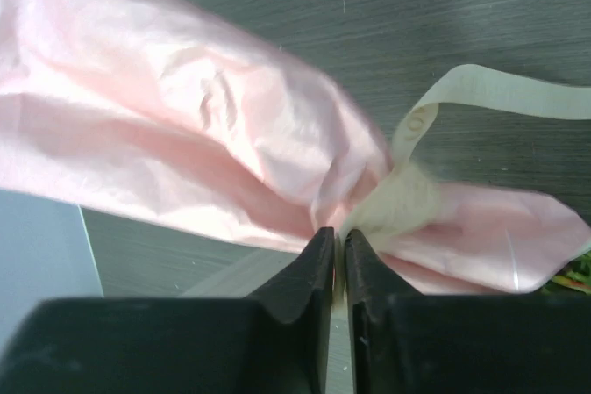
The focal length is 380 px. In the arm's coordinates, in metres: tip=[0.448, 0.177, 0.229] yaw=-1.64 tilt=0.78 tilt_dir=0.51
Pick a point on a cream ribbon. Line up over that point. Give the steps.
Cream ribbon: pixel (397, 209)
Where the gripper would land: (456, 156)
Error right in the image ≈ 0.018 m (measured parallel to the ground, though from here the point appears left of the landing spot)
Error up in the image ≈ 0.007 m (measured parallel to the ground, though from here the point appears below the landing spot)
Image right, in the arm's axes = (cos(yaw), sin(yaw)) = (cos(-1.64), sin(-1.64)) = (-0.069, -0.998)
Image up, in the arm's axes = (-sin(yaw), cos(yaw)) = (0.998, -0.069)
Move = error right × image right + error up × image up = 0.018 × (-0.069, -0.998) + 0.007 × (0.998, -0.069) = (0.006, -0.018) m
New position = tip + move = (0.448, 0.177) + (0.006, -0.018) = (0.454, 0.159) m
Distance to move = √(0.006² + (-0.018)²) = 0.019 m
Lined up already (within 0.02 m)? 0.019 < 0.02, so yes
